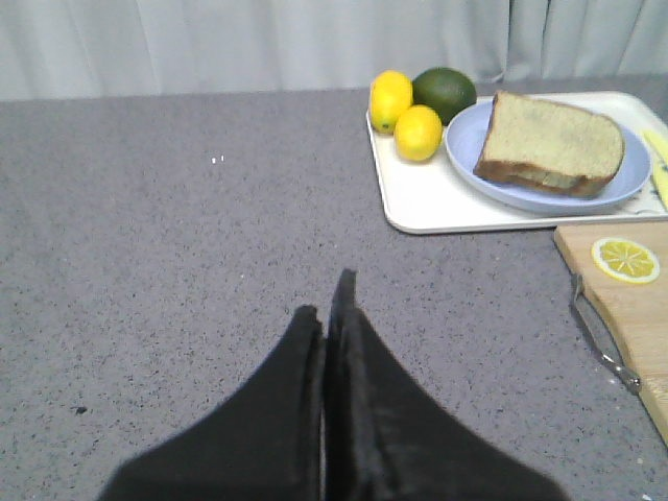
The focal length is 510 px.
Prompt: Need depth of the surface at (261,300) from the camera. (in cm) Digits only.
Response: 47.1

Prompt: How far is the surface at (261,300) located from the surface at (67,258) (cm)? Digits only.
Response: 21.0

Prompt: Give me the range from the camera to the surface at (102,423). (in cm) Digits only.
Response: 38.0

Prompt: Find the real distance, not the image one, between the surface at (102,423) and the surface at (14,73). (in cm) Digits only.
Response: 59.5

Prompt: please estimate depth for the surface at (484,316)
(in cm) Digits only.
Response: 45.2

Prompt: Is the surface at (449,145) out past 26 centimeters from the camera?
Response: Yep.

